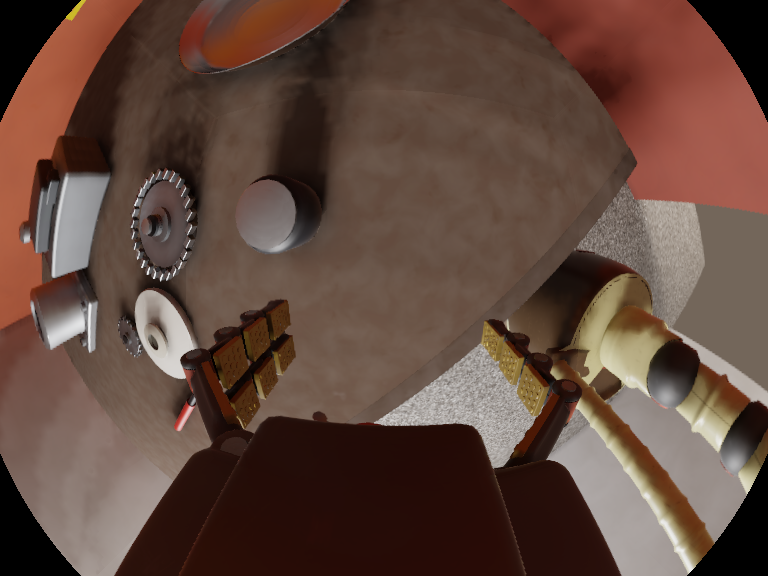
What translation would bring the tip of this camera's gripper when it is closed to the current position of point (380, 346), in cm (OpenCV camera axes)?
(-0.7, 5.8, 20.4)

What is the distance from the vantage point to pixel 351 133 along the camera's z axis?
28.9 cm

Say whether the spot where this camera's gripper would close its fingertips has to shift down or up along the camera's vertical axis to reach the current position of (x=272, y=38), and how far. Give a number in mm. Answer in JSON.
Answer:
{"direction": "up", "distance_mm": 427}

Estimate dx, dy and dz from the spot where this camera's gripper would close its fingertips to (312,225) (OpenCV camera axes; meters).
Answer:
(-0.086, -0.103, 0.118)

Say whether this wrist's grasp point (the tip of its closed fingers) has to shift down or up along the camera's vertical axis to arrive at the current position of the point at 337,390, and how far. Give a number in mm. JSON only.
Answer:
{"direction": "down", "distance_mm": 143}

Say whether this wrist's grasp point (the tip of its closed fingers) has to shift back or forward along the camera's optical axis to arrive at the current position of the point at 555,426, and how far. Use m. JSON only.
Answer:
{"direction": "back", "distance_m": 0.099}

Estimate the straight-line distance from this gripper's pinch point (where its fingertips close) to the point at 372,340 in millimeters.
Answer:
208

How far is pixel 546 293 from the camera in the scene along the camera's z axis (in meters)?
0.515

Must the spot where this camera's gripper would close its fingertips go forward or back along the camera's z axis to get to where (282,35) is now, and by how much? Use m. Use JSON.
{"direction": "forward", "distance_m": 0.062}

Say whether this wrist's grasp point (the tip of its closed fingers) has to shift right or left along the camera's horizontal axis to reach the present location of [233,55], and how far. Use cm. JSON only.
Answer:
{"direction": "left", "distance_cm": 24.7}

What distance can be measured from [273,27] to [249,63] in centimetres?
12.9

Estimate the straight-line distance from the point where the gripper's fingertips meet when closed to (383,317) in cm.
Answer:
19.2

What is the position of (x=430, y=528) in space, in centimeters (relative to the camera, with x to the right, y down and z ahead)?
(0.4, 2.2, 1.5)

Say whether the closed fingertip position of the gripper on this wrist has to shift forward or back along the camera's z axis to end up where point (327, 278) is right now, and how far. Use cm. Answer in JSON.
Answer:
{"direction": "forward", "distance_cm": 17.8}

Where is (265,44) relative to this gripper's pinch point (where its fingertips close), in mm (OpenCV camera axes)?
(-189, -414, 65)

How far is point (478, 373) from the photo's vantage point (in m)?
1.279

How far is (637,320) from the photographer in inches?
12.59

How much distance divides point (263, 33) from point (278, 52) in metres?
0.117

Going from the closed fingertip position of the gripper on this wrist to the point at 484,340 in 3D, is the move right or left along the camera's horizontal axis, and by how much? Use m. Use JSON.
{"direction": "right", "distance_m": 0.066}

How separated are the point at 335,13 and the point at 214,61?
0.221 m
